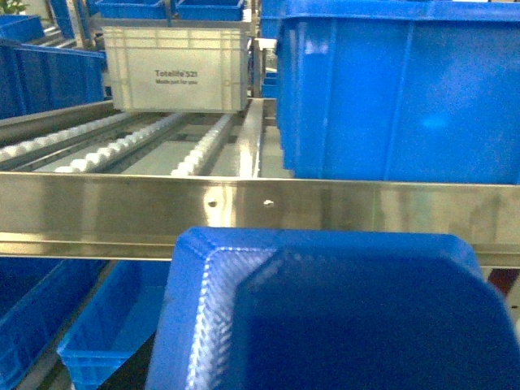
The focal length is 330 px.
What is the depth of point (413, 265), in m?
0.067
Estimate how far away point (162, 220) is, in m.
0.336
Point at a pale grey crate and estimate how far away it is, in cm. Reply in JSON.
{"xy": [179, 69], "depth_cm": 90.0}
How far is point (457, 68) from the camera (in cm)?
28.7
